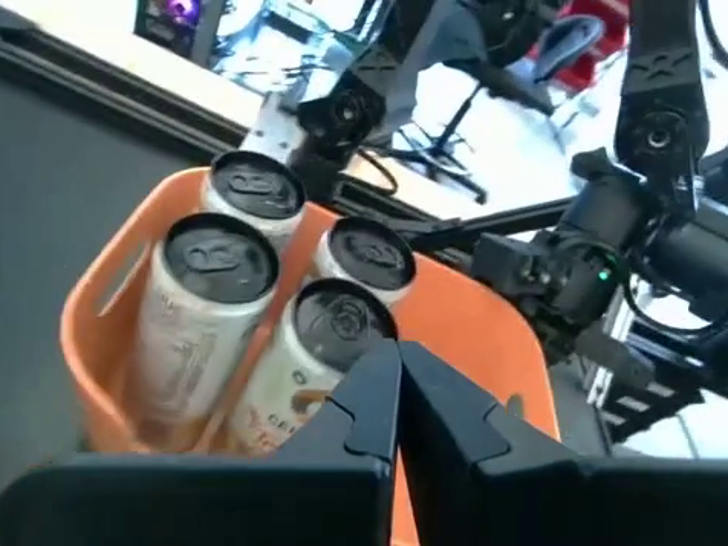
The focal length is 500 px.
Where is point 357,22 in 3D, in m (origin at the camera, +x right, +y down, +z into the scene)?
(-0.040, -1.364, 2.699)

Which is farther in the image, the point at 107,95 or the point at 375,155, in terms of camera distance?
the point at 375,155

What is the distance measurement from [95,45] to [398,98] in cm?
36.4

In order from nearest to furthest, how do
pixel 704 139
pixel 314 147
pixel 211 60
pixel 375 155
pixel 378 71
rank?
pixel 704 139
pixel 378 71
pixel 314 147
pixel 375 155
pixel 211 60

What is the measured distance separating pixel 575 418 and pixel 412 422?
492 millimetres

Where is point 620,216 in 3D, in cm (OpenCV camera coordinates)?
(18.7, -4.1, 36.6)

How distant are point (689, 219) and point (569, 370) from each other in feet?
0.838

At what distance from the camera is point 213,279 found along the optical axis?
21.9cm

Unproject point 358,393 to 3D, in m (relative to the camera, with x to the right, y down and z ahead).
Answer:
(-0.001, 0.019, 0.077)

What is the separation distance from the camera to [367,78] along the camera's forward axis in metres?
0.453

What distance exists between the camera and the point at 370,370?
0.086 meters

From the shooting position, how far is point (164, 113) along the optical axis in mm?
525

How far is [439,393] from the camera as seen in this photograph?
0.255ft

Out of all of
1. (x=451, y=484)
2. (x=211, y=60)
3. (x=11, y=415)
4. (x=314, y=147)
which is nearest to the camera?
(x=451, y=484)

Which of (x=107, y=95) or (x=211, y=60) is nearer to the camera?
(x=107, y=95)

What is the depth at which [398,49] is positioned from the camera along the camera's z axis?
442mm

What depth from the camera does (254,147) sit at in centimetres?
52.5

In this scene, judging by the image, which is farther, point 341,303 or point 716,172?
point 716,172

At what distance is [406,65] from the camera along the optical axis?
44.5 cm

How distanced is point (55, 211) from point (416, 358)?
39.5 centimetres

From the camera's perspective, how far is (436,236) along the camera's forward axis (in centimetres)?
57.6

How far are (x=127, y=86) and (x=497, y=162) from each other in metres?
2.319
